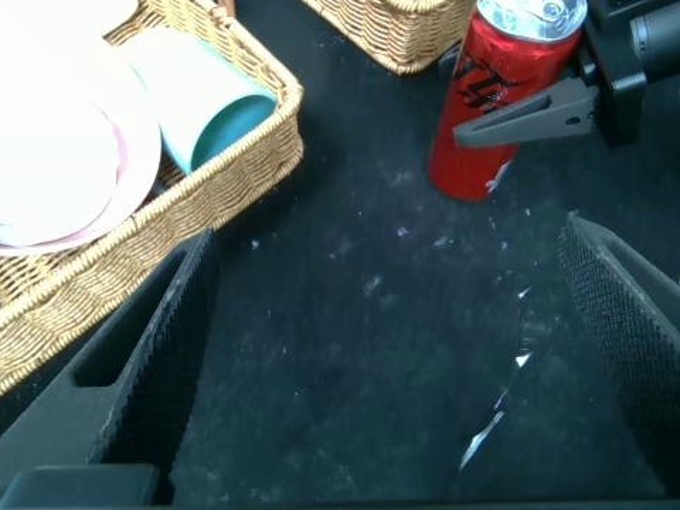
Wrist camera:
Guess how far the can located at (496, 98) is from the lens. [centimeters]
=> Roughly 25.8 cm from the viewpoint.
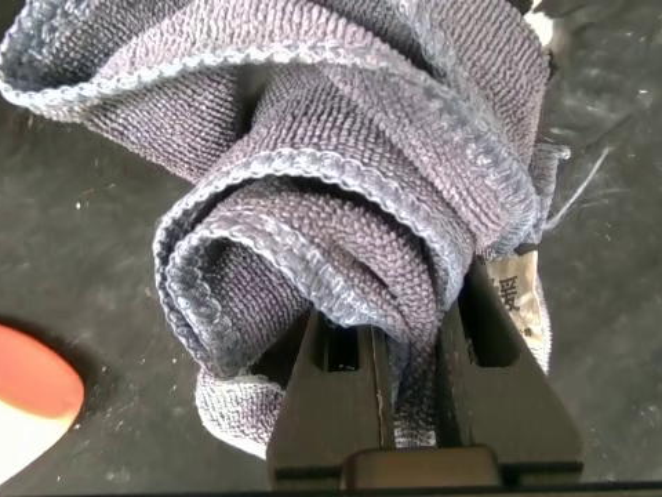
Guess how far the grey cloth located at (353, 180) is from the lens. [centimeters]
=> Roughly 7.7 cm from the viewpoint.
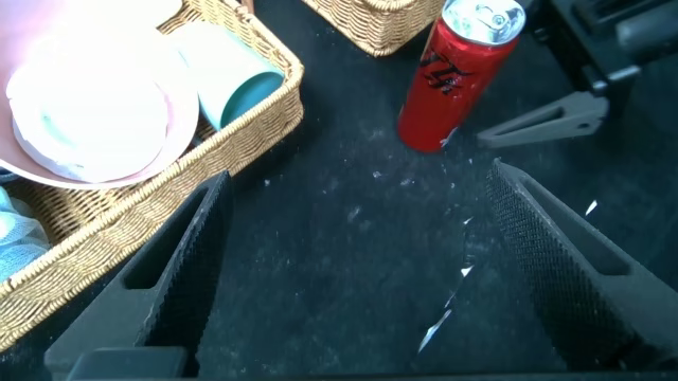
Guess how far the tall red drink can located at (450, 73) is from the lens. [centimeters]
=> Roughly 25.0 cm from the viewpoint.
